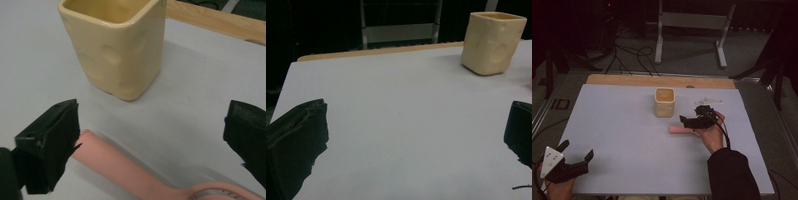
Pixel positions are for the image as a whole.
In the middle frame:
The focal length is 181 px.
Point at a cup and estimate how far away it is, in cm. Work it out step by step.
Location: (492, 41)
Edge pixels: (464, 37), (515, 49)
Size in the image = √((515 - 464)² + (49 - 37)²) = 52 px
Physical size ≈ 10.0 cm
Distance from the camera = focal length · physical size / size in the image = 181 · 10.0 / 52 = 34.8 cm
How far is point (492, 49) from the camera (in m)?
0.337
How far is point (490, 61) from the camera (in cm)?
35.0
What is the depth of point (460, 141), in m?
0.223
